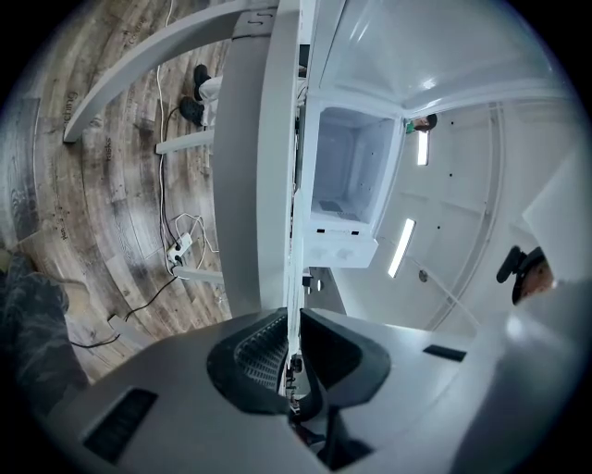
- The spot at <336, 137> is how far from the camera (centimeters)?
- 44.5 cm
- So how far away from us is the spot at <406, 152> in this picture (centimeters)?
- 271.6 cm
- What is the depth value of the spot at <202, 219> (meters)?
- 1.003 m
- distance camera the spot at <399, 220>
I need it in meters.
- 3.222 m
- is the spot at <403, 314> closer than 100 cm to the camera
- nope
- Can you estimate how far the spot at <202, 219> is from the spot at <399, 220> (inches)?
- 165.1 in
